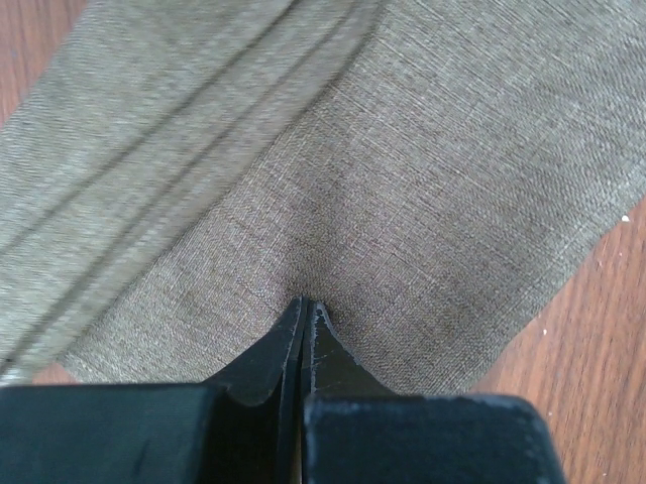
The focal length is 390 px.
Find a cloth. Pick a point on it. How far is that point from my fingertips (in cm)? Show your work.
Where the fingertips would meet: pixel (307, 310), depth ≈ 14.8 cm
Cloth: pixel (434, 199), depth ≈ 13.6 cm
Forward = object depth - fingertip depth = 13.6 - 14.8 = -1.2 cm
Right of the fingertips ≈ 4.4 cm
Down from the fingertips ≈ -4.0 cm
Straight-line distance = √(forward² + right² + down²) = √((-1.2)² + 4.4² + (-4.0)²) = 6.1 cm
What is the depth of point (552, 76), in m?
0.125
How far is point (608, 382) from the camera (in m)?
0.150
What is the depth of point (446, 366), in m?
0.145
